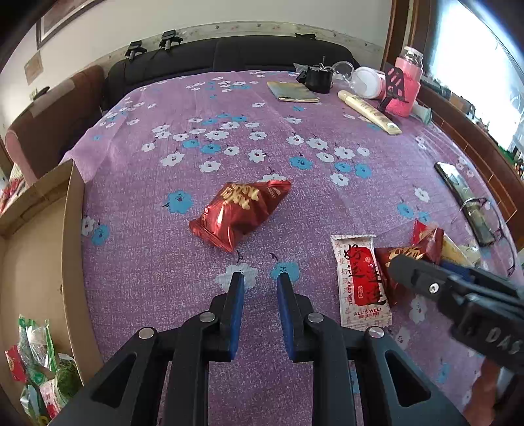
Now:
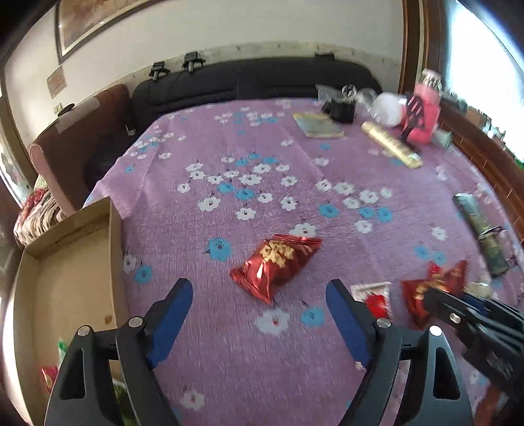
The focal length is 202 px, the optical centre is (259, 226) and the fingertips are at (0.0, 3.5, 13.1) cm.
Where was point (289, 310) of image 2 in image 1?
[257, 265]
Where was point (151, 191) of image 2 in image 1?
[115, 154]
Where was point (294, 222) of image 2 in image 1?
[262, 173]
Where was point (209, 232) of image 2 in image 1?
[170, 185]
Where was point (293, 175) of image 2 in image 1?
[263, 130]
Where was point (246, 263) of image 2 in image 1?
[205, 210]
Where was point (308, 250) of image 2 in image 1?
[277, 192]
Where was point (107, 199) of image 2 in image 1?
[70, 162]
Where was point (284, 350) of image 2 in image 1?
[251, 313]
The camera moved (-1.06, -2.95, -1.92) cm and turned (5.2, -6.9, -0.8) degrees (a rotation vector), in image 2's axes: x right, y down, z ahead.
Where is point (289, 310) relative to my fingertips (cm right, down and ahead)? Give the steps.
In image 1: (257, 265)
Lens distortion: too large to triangulate
Estimated depth: about 15.2 cm
Right of the camera: about 2.5 cm
Down from the camera: about 6.9 cm
Offset = (right, down, depth) - fingertips = (2.5, 6.9, 15.2) - (0.0, 3.5, 13.1) = (2.5, 3.4, 2.1) cm
Between the fingers? no
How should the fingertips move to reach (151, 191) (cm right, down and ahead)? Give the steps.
In image 1: (115, 154)
Lens distortion: too large to triangulate
Estimated depth: about 25.8 cm
Right of the camera: about -15.6 cm
Down from the camera: about -5.0 cm
Offset = (right, down, depth) - fingertips = (-15.6, -5.0, 25.8) - (0.0, 3.5, 13.1) = (-15.6, -8.5, 12.7) cm
Between the fingers? no
